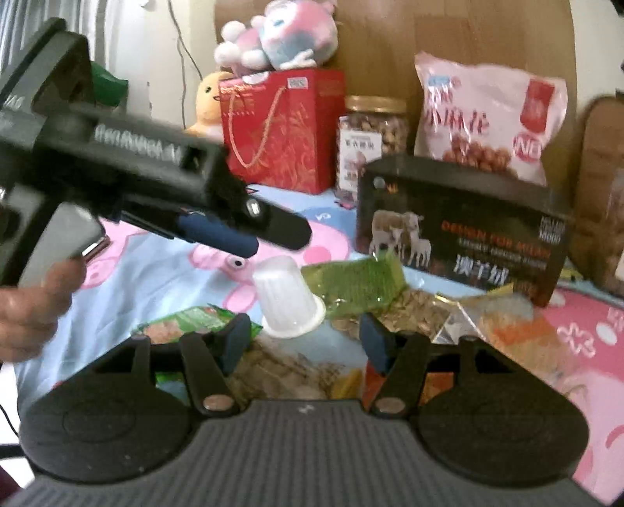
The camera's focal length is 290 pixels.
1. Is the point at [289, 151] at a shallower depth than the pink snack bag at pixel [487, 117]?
no
